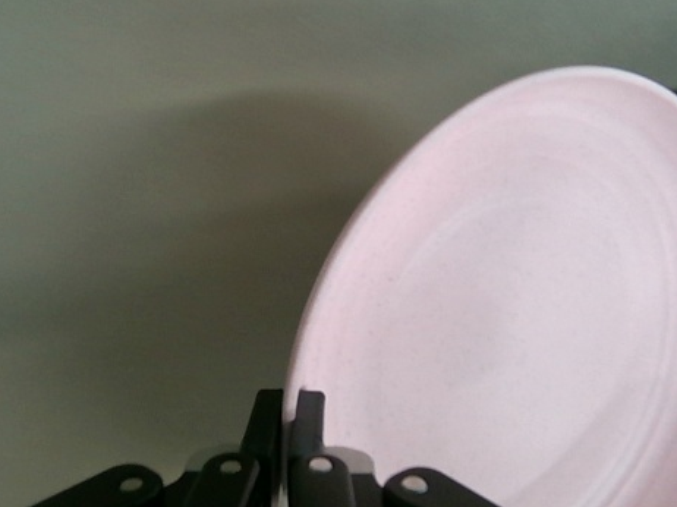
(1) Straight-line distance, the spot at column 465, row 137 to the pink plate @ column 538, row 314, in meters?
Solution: 0.072 m or so.
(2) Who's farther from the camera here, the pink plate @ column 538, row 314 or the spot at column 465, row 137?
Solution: The pink plate @ column 538, row 314, I'd say.
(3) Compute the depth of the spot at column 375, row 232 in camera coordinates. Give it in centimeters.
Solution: Estimated at 15.9 cm.
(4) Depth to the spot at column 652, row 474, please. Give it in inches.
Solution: 8.9 in, roughly.
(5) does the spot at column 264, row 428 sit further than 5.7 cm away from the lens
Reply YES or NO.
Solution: YES
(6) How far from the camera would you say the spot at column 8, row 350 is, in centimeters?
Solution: It's about 27.8 cm away.
